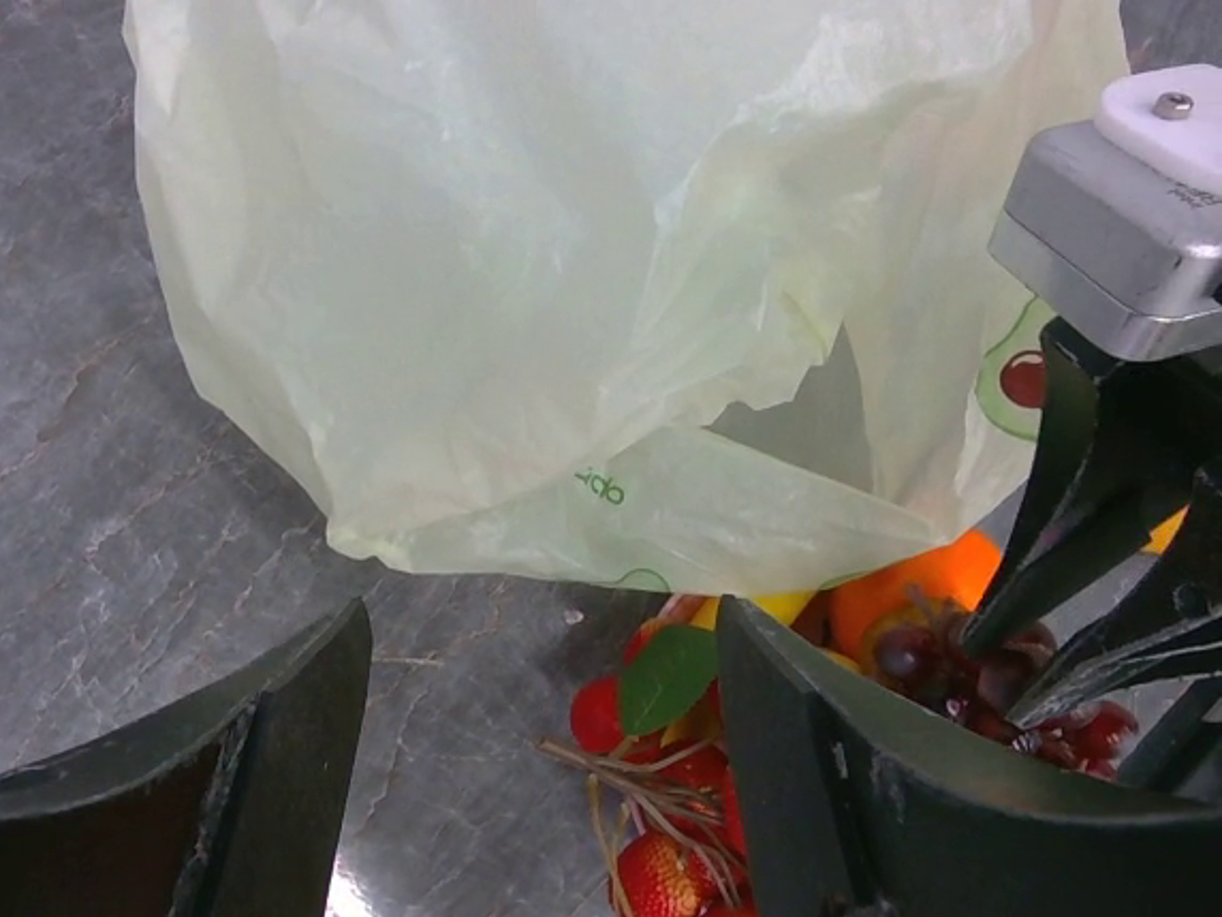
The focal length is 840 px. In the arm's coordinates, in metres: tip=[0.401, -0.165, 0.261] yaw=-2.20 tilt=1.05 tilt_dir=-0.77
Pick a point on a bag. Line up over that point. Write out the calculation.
Bag: pixel (518, 268)
Spot straight below the gripper: (424, 635)
Gap right in the picture ~ 0.011 m
Gap up in the picture ~ 0.103 m
Picture right, in the arm's axes = (cos(yaw), sin(yaw)) = (cos(-2.20), sin(-2.20)) = (-0.589, -0.808)
Picture up, in the arm's axes = (-sin(yaw), cos(yaw)) = (0.808, -0.589)
Move = gap right * picture right + gap up * picture up = 0.011 * (-0.589, -0.808) + 0.103 * (0.808, -0.589) = (0.077, -0.070) m
Target = tip + move = (0.401, -0.165) + (0.077, -0.070) = (0.478, -0.235) m
Distance to move = sqrt(0.077**2 + (-0.070)**2) = 0.104 m
Lined up already (within 0.02 m)? 0.104 >= 0.02, so no
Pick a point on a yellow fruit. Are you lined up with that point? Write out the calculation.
Yellow fruit: pixel (787, 599)
Spot straight below the gripper: (424, 635)
Gap right in the picture ~ 0.166 m
Gap up in the picture ~ 0.015 m
Picture right, in the arm's axes = (cos(yaw), sin(yaw)) = (cos(-2.20), sin(-2.20)) = (-0.589, -0.808)
Picture up, in the arm's axes = (-sin(yaw), cos(yaw)) = (0.808, -0.589)
Move = gap right * picture right + gap up * picture up = 0.166 * (-0.589, -0.808) + 0.015 * (0.808, -0.589) = (-0.086, -0.143) m
Target = tip + move = (0.401, -0.165) + (-0.086, -0.143) = (0.315, -0.308) m
Distance to move = sqrt((-0.086)**2 + (-0.143)**2) = 0.167 m
Lined up (within 0.02 m)? 0.167 >= 0.02, so no
